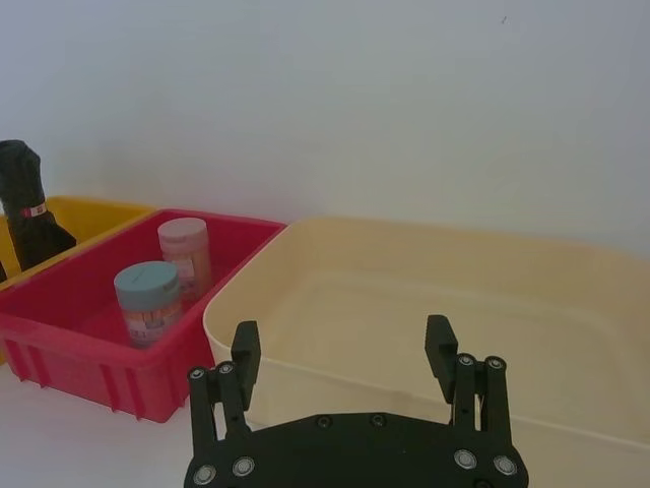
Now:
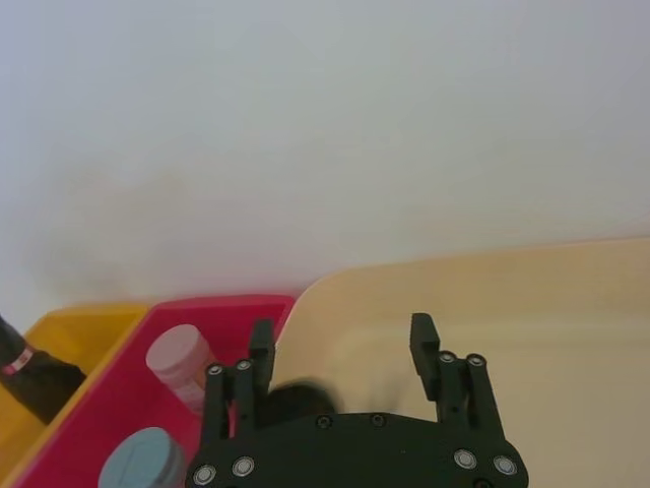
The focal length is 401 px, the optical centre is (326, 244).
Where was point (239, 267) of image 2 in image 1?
[246, 195]
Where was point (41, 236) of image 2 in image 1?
[83, 124]
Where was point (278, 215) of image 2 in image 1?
[298, 156]
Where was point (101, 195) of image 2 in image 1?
[158, 102]
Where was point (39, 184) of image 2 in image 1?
[108, 77]
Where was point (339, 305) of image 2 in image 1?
[319, 244]
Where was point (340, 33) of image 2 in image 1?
[391, 32]
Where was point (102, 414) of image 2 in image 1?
[100, 265]
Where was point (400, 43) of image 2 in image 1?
[427, 50]
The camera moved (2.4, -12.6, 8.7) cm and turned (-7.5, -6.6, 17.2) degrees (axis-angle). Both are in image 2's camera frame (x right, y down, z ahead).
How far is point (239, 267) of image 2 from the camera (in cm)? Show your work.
In image 1: (246, 195)
Lens distortion: small
Without the rotation = (246, 195) rotated by (7.5, 6.6, -17.2) degrees = (273, 162)
Shift in y = 162 − 267 = -105 px
Pixels from centre = 162 − 244 = -82 px
Depth = (focal length × move down − pixels from centre × move ahead) / shift = (401 × (-12.6) − (-82) × 8.7) / (-105) = (-5052.6 − (-713.4)) / (-105) = -4339.2 / (-105) = 41.3 cm
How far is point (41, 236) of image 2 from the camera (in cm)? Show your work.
In image 1: (83, 124)
Lens distortion: small
Without the rotation = (83, 124) rotated by (7.5, 6.6, -17.2) degrees = (104, 145)
Shift in y = 145 − 236 = -91 px
Pixels from centre = 145 − 244 = -99 px
Depth = (focal length × move down − pixels from centre × move ahead) / shift = (401 × (-12.6) − (-99) × 8.7) / (-91) = (-5052.6 − (-861.3)) / (-91) = -4191.3 / (-91) = 46.1 cm
